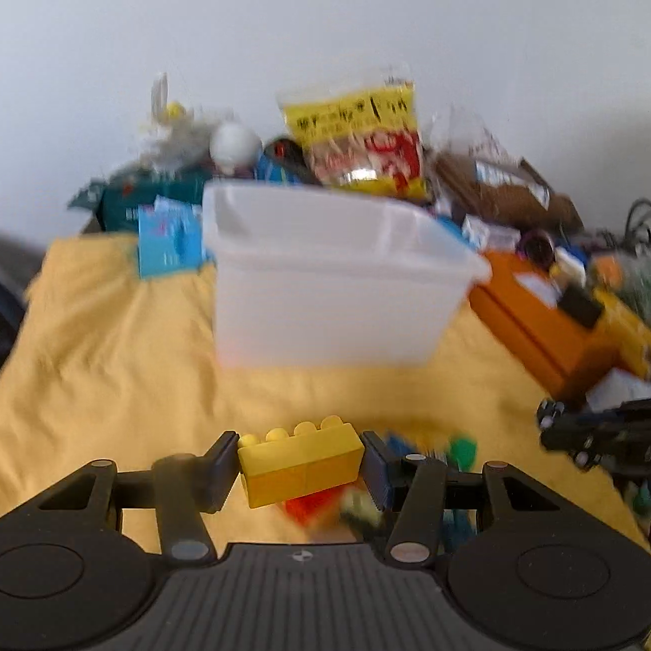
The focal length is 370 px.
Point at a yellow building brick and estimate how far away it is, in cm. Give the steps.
Location: (302, 463)
Edge pixels: (242, 473), (362, 446)
Apparent size = √((362 − 242)² + (473 − 446)²) = 123 px
True size ≈ 4.5 cm
Depth = focal length × true size / apparent size = 370 × 4.5 / 123 = 13.5 cm
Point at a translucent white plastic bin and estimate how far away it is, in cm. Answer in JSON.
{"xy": [329, 281], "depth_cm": 29.6}
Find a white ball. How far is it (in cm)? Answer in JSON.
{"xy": [235, 143], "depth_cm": 56.8}
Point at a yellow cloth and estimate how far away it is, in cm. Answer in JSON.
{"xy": [109, 361], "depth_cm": 32.2}
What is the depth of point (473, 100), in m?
0.645
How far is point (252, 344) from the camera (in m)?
0.332
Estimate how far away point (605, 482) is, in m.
0.290
